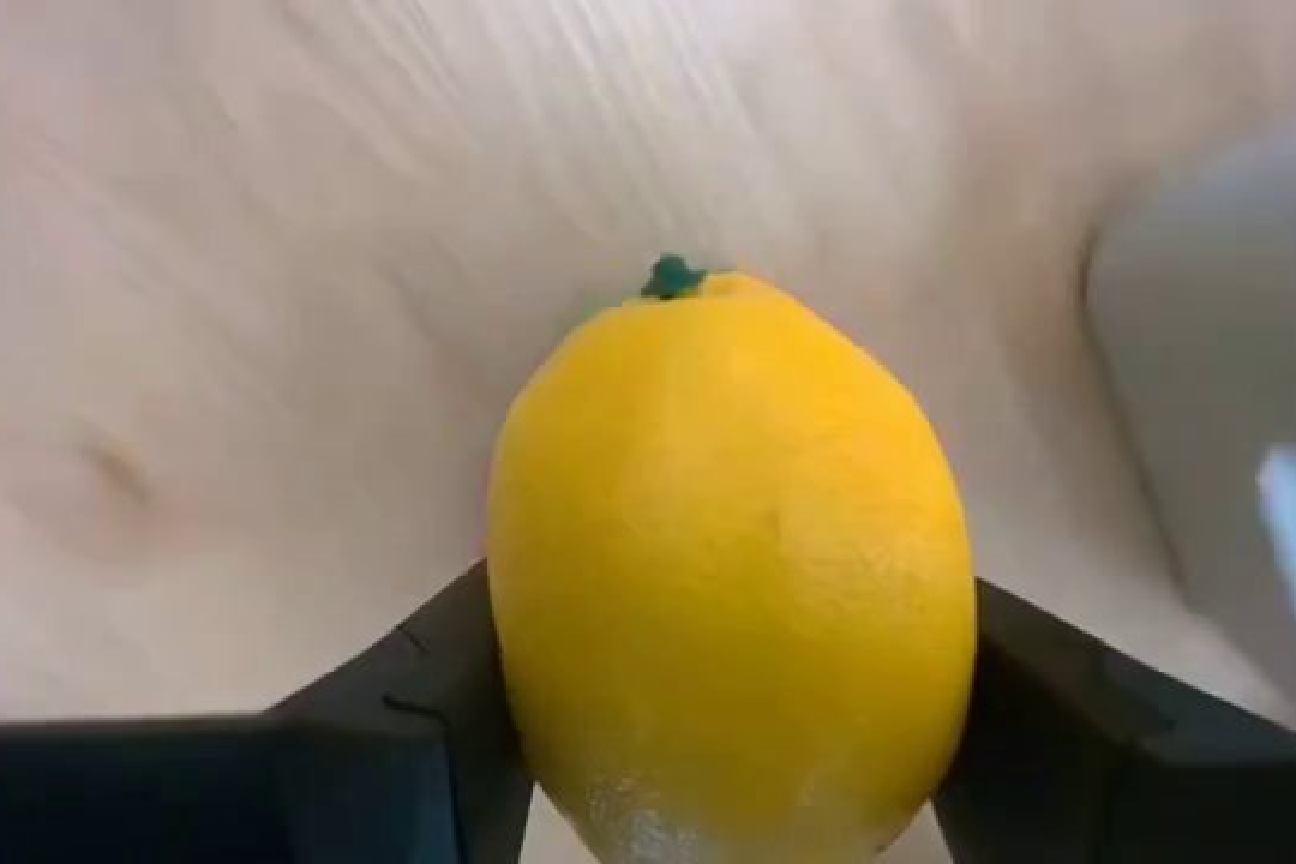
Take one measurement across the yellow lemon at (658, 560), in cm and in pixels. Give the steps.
True size ≈ 4.7 cm
Endpoints: (488, 560), (970, 560)
Size in pixels = 970 - 488 = 482 px
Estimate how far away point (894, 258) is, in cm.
16.8
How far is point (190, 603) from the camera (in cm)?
18.8
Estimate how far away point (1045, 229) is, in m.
0.167
